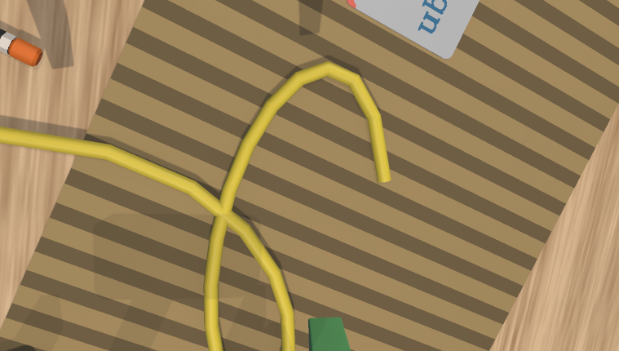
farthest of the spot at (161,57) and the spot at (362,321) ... The spot at (362,321).
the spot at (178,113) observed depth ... 22 cm.
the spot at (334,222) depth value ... 24 cm.
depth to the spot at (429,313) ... 26 cm.
